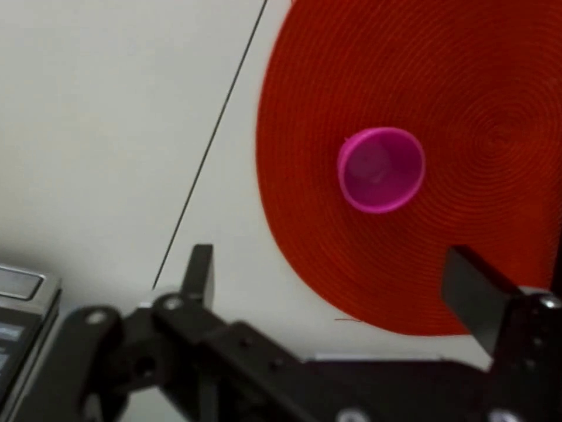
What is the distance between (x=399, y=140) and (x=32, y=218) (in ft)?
0.871

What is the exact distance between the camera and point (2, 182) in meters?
0.288

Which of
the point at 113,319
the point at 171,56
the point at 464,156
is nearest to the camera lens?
the point at 113,319

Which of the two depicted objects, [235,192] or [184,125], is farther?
[235,192]

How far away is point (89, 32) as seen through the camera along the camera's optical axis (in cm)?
26.3

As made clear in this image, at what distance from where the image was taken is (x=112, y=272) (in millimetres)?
328

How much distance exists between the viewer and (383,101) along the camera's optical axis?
312mm

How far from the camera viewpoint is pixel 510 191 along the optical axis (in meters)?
0.359

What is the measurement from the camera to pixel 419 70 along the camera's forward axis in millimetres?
307

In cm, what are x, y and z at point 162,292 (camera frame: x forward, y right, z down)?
(34.3, -9.6, 6.6)

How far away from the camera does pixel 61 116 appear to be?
279 millimetres

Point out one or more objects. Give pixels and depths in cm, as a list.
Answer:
- pink cup (381, 172): 32.5 cm
- white countertop (78, 128): 28.4 cm
- round red mat (494, 245): 37.8 cm

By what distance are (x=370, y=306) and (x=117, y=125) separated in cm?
25.3

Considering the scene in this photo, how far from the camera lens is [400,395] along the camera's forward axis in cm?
8.7

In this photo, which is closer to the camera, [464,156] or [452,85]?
[452,85]

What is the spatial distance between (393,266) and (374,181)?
85mm

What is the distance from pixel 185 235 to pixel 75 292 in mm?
99

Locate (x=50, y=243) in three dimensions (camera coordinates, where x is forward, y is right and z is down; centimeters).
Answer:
(31.0, -17.3, 2.4)
